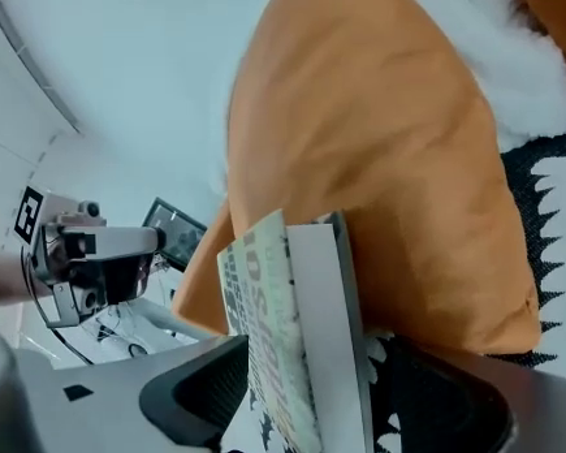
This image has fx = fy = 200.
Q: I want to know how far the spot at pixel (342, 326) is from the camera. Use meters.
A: Around 0.065 m.
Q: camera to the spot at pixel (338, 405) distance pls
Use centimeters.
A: Around 5.4 cm.
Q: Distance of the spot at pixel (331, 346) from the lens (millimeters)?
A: Around 62 mm.
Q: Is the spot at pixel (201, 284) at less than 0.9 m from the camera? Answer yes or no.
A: Yes.
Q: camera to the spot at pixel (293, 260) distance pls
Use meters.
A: Around 0.069 m.
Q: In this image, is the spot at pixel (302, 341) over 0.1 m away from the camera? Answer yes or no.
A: No.
